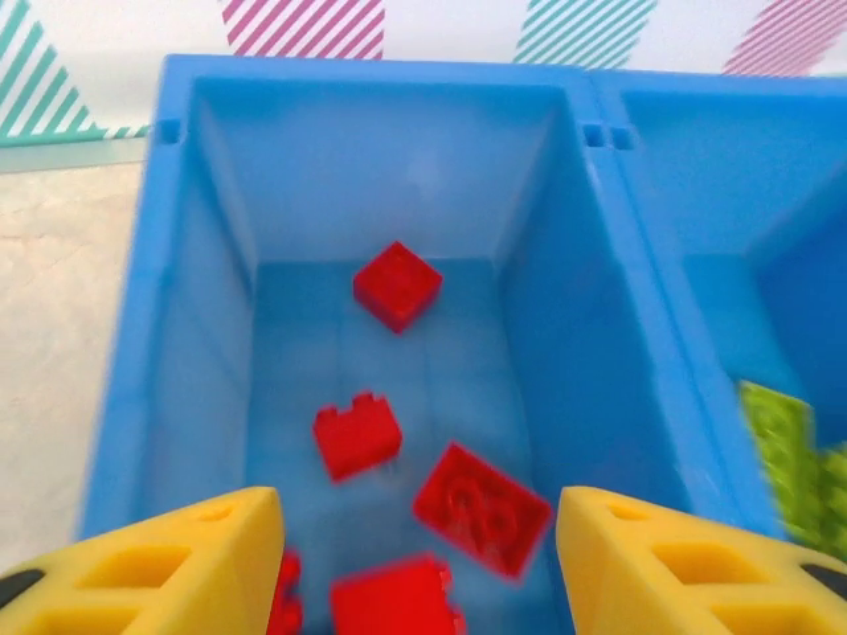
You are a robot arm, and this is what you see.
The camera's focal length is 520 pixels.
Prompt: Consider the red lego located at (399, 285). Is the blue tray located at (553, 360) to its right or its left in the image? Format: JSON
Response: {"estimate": "right"}

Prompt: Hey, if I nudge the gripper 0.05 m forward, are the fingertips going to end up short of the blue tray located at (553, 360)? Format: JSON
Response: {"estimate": true}

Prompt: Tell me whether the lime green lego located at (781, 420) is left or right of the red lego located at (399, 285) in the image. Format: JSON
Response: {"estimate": "right"}

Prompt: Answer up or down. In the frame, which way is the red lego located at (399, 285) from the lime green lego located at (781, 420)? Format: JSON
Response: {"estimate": "up"}

